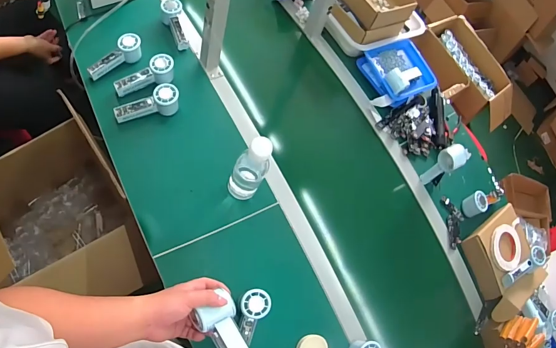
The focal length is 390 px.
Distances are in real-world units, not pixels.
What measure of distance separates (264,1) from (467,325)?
1219mm

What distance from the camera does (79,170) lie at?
128.5cm

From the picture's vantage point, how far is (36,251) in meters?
1.13

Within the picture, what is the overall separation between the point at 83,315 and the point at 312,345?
48.8 cm

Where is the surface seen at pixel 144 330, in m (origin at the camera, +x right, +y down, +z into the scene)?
(-0.176, 0.226, 0.491)

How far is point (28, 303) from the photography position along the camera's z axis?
1.215ft

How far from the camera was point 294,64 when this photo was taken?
51.43 inches

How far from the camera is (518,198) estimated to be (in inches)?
72.54

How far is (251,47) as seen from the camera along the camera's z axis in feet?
5.16

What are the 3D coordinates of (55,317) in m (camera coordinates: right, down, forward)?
(-0.259, 0.184, 0.390)

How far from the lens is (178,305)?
0.51 metres

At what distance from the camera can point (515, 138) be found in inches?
97.98

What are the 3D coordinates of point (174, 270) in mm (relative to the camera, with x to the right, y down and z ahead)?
(-206, 203, 760)

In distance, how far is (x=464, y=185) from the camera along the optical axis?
41.26 inches
